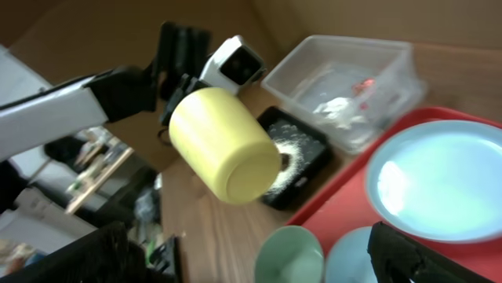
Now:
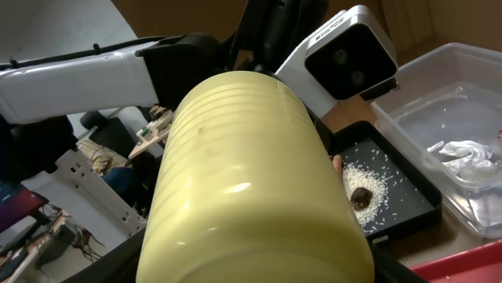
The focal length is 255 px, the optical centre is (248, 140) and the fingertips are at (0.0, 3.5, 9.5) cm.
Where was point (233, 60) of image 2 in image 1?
[156, 78]
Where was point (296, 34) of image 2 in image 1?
[198, 55]
